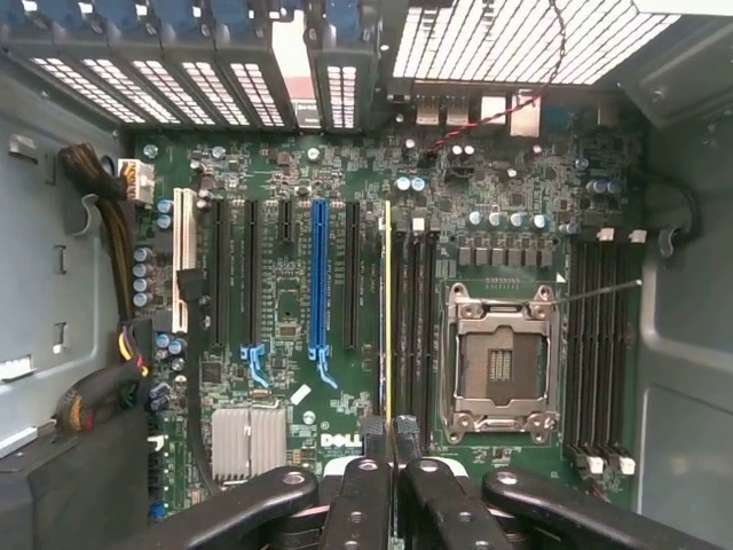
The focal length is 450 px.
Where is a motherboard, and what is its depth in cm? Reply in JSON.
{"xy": [401, 309], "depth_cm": 28.4}
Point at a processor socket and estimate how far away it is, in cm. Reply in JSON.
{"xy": [499, 348], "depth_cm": 28.6}
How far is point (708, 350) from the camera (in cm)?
24.1
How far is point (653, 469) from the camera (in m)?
0.278
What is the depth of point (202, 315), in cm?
28.2
